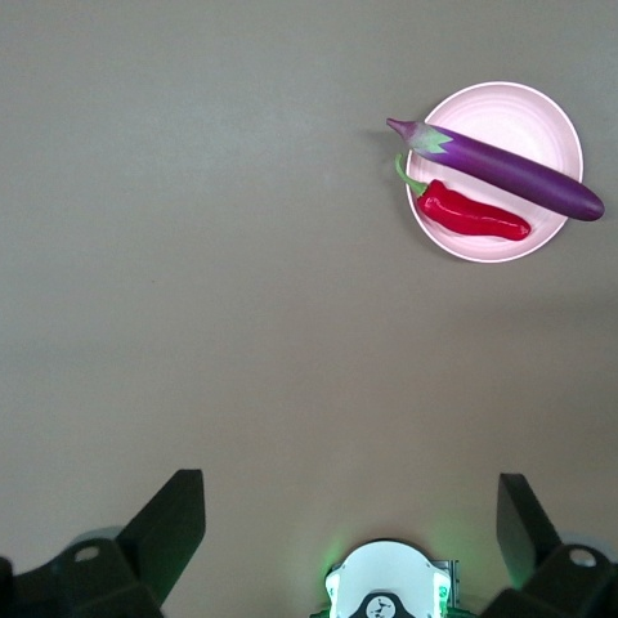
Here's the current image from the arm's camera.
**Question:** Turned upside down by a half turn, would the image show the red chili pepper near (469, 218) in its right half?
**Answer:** no

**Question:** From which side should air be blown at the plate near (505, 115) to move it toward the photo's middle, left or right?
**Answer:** right

